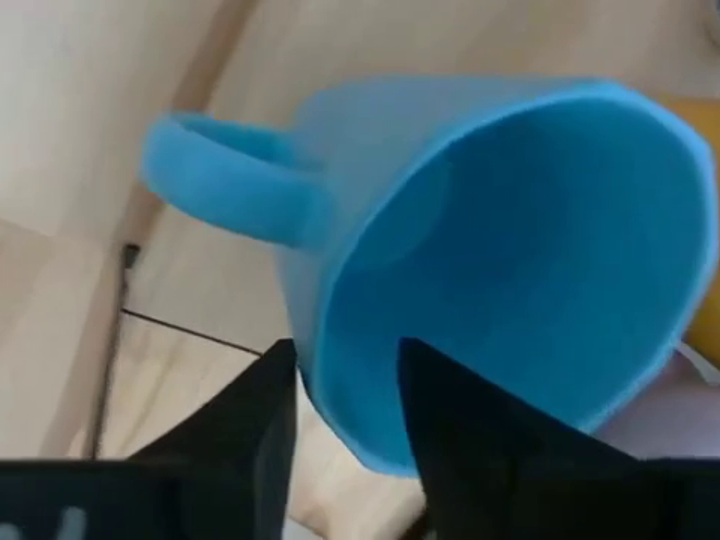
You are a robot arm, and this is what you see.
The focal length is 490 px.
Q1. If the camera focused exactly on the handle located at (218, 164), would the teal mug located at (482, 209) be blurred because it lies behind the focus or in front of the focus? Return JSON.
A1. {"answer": "behind the focus"}

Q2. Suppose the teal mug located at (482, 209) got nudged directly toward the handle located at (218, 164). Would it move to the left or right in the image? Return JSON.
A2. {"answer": "left"}

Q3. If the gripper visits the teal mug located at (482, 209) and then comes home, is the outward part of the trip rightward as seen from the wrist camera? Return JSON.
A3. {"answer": "yes"}

